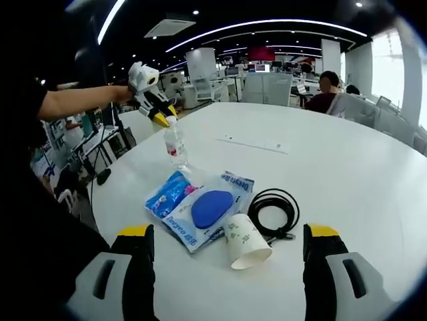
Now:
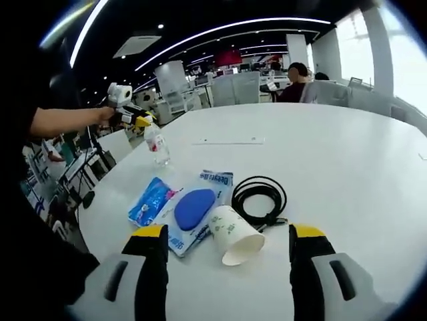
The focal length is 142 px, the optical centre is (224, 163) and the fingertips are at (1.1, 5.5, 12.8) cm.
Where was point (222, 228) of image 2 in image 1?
[238, 237]
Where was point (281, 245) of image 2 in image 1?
[287, 258]
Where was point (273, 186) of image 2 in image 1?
[289, 201]
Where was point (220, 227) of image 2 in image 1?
[236, 235]
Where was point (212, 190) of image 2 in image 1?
[231, 193]
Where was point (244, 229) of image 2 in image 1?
[257, 242]
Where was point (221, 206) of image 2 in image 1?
[239, 214]
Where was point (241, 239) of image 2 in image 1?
[253, 250]
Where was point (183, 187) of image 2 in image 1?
[204, 185]
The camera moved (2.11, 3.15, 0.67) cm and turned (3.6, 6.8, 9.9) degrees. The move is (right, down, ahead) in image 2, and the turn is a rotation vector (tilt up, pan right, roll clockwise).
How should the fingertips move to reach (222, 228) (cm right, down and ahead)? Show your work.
Same point in image 1: (238, 237)
Lens distortion: too large to triangulate
Depth ≈ 18.9 cm
Right of the camera ≈ -0.2 cm
Down from the camera ≈ 9.4 cm
From the fingertips = (right, down, depth) - fingertips = (-0.2, 9.4, 18.9) - (1.1, 5.5, 12.8) = (-1.3, 3.9, 6.1) cm
Between the fingers? no
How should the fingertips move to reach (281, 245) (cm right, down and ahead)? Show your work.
Same point in image 1: (287, 258)
Lens distortion: too large to triangulate
Depth ≈ 20.2 cm
Right of the camera ≈ 9.9 cm
Down from the camera ≈ 14.1 cm
From the fingertips = (right, down, depth) - fingertips = (9.9, 14.1, 20.2) - (1.1, 5.5, 12.8) = (8.8, 8.6, 7.4) cm
Between the fingers? no
